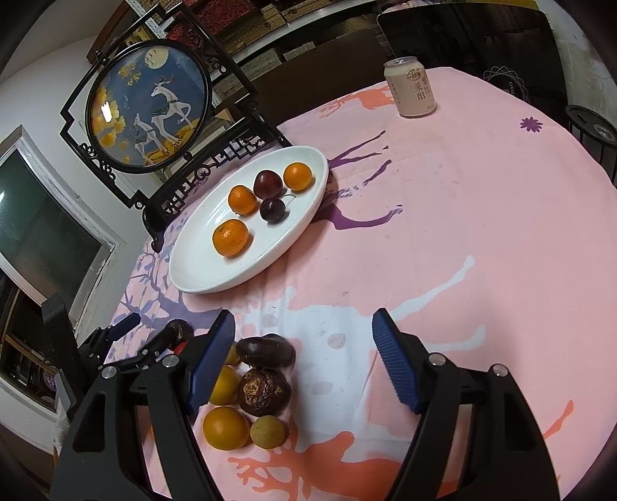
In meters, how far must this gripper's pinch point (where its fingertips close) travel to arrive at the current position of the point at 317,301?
0.061

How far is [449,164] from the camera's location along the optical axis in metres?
0.199

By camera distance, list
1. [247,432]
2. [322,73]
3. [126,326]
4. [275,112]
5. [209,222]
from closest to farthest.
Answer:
1. [247,432]
2. [126,326]
3. [209,222]
4. [322,73]
5. [275,112]

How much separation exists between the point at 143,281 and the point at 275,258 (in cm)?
41.0

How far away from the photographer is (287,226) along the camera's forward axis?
25.9 centimetres

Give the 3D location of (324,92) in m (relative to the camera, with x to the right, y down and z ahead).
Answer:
(0.088, -0.738, 0.918)

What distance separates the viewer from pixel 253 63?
0.872 meters

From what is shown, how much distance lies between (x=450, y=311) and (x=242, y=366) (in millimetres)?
171

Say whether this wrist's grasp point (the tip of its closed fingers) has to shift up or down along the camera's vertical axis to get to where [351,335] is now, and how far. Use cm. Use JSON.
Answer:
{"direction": "down", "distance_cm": 2.2}

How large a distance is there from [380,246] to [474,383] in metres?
0.139

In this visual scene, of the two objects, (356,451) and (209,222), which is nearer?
(356,451)

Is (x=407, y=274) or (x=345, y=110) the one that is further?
(x=345, y=110)

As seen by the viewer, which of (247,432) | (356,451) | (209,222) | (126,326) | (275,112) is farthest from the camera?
(275,112)

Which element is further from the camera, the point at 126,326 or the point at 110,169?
the point at 110,169

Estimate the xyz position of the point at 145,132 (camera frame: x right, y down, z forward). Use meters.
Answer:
(-0.340, -0.255, 0.374)

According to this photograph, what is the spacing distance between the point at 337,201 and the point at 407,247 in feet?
0.335

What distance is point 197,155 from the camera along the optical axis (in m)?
0.449

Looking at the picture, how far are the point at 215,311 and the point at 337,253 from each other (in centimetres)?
14.8

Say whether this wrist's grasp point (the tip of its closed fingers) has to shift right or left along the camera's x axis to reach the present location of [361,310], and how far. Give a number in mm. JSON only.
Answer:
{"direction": "right", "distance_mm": 40}

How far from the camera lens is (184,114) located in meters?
0.386

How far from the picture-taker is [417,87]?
24.5cm

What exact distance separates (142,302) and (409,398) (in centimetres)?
46.9

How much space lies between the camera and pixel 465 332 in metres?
0.115

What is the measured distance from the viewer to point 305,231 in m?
0.248

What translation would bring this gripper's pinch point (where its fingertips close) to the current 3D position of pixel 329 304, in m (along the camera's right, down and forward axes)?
(0.017, 0.004, 0.053)

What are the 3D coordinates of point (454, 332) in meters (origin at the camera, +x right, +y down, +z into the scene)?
(0.092, 0.050, 0.120)

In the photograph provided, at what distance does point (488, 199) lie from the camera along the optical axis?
153 millimetres
